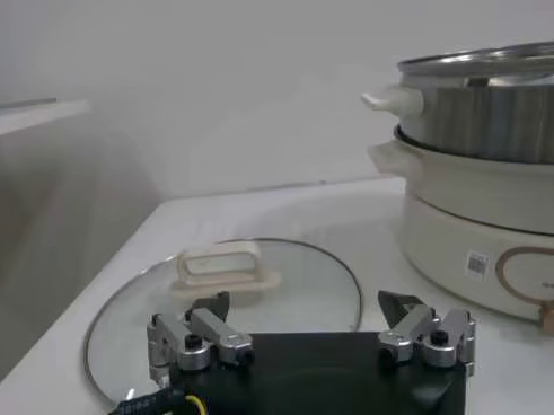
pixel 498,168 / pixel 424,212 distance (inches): 4
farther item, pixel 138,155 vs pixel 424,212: pixel 138,155
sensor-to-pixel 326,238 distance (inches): 20
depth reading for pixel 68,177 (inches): 29
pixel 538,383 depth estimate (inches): 10
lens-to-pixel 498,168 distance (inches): 11
